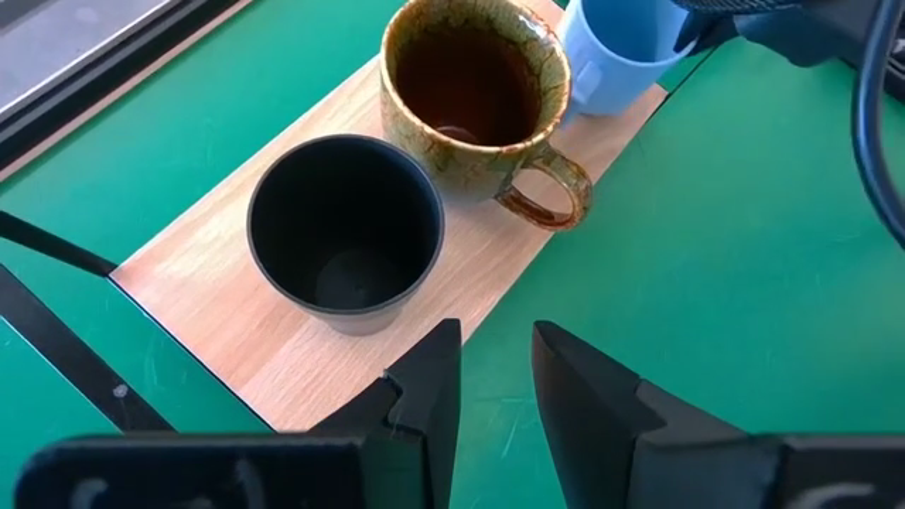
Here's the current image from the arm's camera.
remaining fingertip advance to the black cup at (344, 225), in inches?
6.5 inches from the fingertips.
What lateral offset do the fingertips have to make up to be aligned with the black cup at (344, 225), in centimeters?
Approximately 7.7 centimeters to the left.
